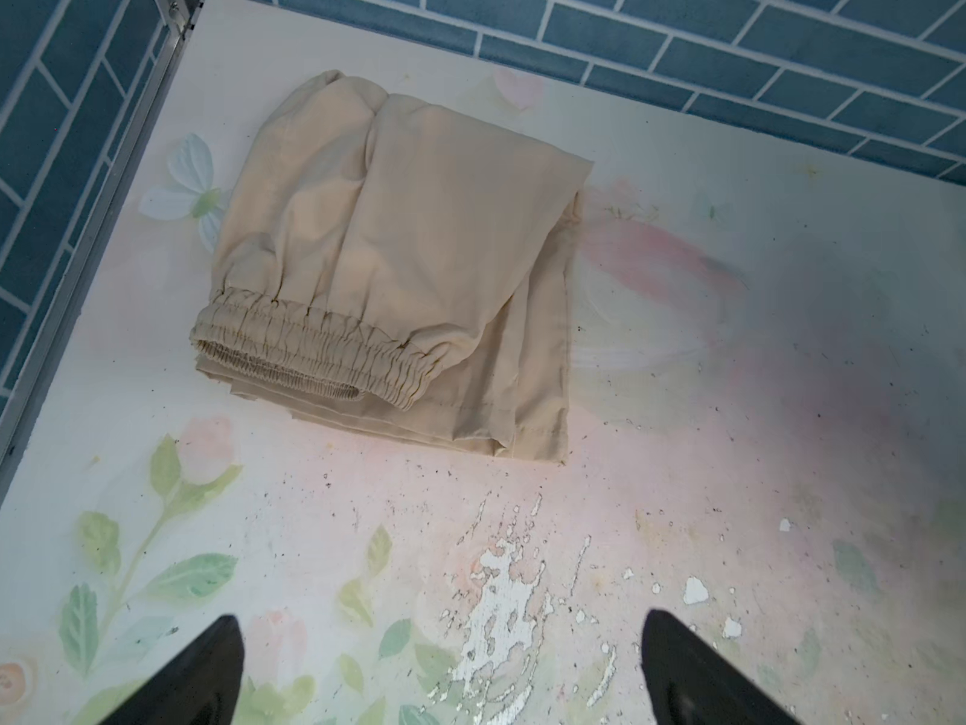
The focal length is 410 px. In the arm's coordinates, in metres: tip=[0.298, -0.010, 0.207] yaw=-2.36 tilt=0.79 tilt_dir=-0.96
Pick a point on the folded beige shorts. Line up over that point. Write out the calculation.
Folded beige shorts: at (390, 263)
Where the gripper would land: (389, 564)
Error right in the image ~ -0.008 m
Error up in the image ~ 0.201 m
Image right, in the arm's axes = (cos(yaw), sin(yaw)) = (cos(-2.36), sin(-2.36)) = (-0.710, -0.704)
Image up, in the arm's axes = (-sin(yaw), cos(yaw)) = (0.704, -0.710)
Move = error right * image right + error up * image up = -0.008 * (-0.710, -0.704) + 0.201 * (0.704, -0.710) = (0.147, -0.137) m
Goal = tip + move = (0.298, -0.010) + (0.147, -0.137) = (0.445, -0.147) m
Length of the move = sqrt(0.147**2 + (-0.137)**2) = 0.201 m
Lined up already (within 0.02 m)? 0.201 >= 0.02, so no
